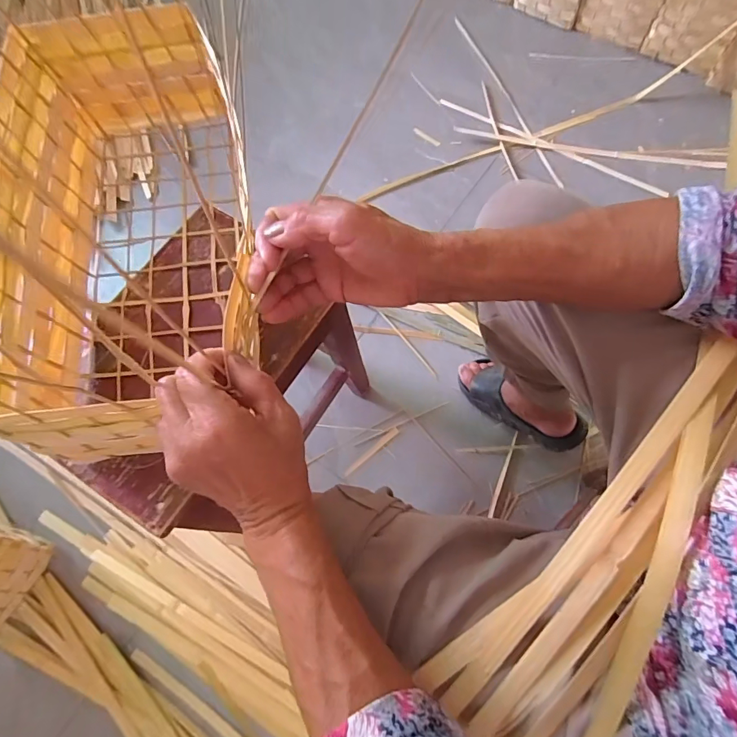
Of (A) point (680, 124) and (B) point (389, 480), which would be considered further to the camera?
(A) point (680, 124)

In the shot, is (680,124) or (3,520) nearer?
(3,520)

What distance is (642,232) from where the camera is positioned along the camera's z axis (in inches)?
11.39

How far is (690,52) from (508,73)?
1.378ft

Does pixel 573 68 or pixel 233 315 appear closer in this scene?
pixel 233 315

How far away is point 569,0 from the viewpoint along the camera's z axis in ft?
3.581

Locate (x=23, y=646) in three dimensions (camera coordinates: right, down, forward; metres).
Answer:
(-0.562, 0.457, 0.720)

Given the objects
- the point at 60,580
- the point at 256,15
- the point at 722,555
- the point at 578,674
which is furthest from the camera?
the point at 256,15

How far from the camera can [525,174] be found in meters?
0.996

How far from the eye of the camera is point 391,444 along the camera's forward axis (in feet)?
2.600

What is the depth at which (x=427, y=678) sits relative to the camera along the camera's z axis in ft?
0.982

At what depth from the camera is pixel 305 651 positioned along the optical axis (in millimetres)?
256

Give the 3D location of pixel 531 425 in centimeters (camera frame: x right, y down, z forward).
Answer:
(27.1, 9.5, 70.2)

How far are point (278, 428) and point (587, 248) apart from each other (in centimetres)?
24.6

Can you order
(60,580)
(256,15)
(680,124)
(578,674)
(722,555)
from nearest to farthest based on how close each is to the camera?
(722,555), (578,674), (60,580), (680,124), (256,15)

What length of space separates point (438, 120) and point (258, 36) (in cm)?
52.3

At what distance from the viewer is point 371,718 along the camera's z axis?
23.2cm

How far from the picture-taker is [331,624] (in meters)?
0.260

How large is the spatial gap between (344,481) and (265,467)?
1.674ft

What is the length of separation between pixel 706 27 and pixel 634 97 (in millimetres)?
185

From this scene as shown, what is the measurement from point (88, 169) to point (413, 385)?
0.578 metres

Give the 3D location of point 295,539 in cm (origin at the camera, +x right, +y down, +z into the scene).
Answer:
(-4.7, 11.2, 28.2)

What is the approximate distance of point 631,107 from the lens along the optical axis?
3.386ft
